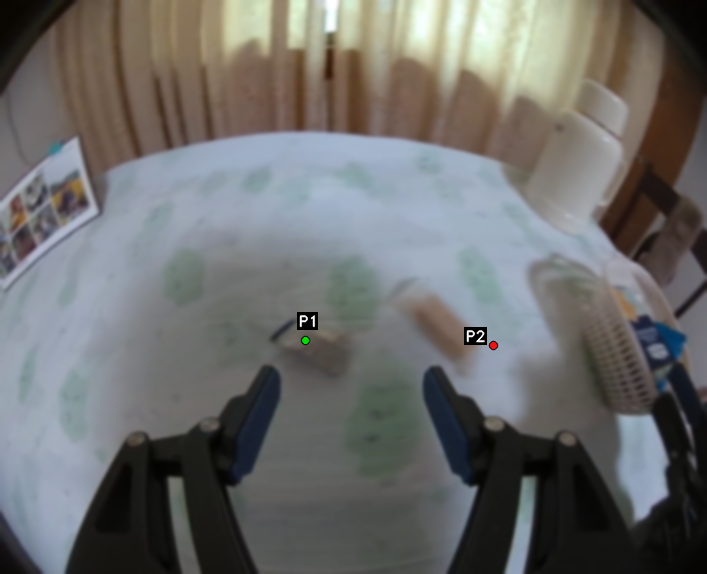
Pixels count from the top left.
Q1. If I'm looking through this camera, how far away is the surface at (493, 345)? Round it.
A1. About 8 in

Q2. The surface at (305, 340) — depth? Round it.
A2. About 7 in

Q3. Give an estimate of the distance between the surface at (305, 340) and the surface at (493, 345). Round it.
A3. About 6 in

